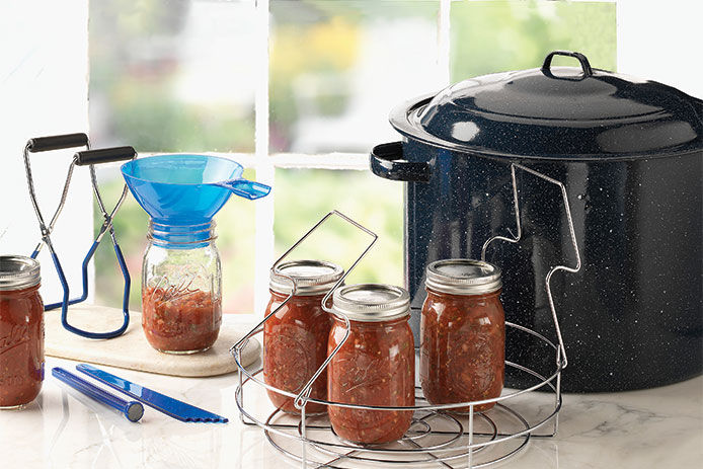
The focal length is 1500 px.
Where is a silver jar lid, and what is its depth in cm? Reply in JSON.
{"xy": [372, 302], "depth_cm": 133.8}
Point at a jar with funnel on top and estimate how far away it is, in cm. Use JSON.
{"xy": [184, 244], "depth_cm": 156.3}
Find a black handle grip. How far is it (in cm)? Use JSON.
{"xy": [104, 155], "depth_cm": 159.1}
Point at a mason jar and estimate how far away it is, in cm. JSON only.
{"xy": [372, 363], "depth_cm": 134.5}
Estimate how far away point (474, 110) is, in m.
1.490
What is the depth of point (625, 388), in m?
1.509
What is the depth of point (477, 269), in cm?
141.9
